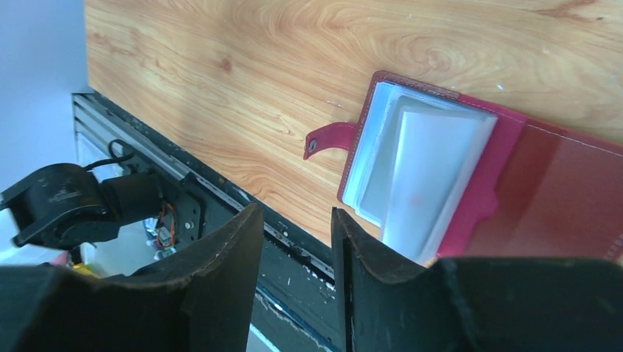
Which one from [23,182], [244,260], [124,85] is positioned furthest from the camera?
[124,85]

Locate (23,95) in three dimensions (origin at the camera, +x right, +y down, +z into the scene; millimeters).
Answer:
(-473, -131, 519)

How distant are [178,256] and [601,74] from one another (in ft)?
0.657

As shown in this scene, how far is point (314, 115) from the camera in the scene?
0.257 metres

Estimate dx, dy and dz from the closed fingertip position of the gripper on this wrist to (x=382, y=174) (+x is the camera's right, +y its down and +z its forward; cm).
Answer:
(5.7, -1.8, 6.7)

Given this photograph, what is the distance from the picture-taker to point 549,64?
16.1 cm

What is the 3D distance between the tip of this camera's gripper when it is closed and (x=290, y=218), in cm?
14.9

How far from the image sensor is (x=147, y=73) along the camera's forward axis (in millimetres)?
405

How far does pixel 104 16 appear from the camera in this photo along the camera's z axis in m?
0.444

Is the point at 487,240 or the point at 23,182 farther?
the point at 23,182

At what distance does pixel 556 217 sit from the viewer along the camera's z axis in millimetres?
154

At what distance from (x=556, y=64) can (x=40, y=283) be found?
8.30 inches

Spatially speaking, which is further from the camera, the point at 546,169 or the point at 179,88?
the point at 179,88

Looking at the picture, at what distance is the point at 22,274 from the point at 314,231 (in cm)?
25.4

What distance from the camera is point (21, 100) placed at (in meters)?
0.519

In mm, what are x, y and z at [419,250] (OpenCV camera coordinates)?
(64, 44, 182)

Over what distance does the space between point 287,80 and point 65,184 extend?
0.262m

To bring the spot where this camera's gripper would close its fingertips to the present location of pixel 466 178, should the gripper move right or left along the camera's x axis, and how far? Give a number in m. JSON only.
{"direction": "right", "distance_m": 0.098}

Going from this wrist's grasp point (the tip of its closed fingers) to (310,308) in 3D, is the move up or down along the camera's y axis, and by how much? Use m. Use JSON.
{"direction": "down", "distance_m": 0.112}

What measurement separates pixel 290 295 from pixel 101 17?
0.468 metres

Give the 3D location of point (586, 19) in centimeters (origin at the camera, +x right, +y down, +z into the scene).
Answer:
(13.3, -7.4, 14.9)

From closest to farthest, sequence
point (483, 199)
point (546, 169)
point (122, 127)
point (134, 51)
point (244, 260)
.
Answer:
point (244, 260)
point (546, 169)
point (483, 199)
point (134, 51)
point (122, 127)

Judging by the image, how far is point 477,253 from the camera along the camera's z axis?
0.191m

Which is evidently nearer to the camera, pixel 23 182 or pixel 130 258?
pixel 23 182

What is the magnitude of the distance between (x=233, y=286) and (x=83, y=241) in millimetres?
343

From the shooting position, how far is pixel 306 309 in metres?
0.308

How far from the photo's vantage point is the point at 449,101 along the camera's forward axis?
0.604 feet
